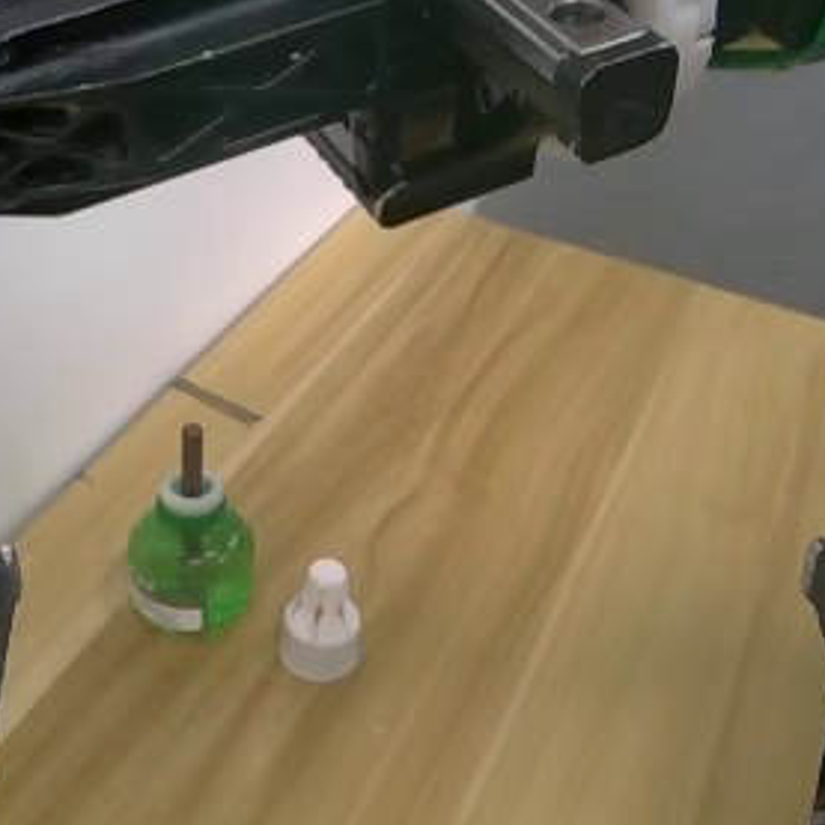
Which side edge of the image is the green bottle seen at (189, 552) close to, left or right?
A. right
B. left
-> B
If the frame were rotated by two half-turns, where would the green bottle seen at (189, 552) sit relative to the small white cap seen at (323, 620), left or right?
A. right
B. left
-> B
